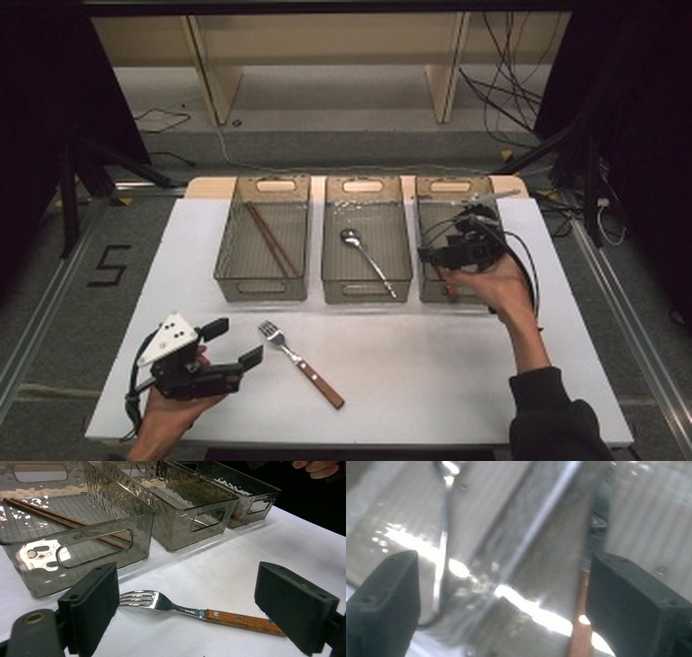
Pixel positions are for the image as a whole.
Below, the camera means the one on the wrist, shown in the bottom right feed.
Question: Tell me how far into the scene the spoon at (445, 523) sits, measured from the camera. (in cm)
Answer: Somewhere near 25.9 cm.

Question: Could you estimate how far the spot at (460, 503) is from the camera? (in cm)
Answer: I'd say 26.7 cm.

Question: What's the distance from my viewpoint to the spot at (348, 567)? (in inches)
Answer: It's 9.6 in away.

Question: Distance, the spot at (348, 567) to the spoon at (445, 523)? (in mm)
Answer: ~95 mm

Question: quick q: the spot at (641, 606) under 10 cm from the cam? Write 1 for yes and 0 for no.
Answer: 1

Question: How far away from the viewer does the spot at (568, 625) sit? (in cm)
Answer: Roughly 22.0 cm from the viewpoint.

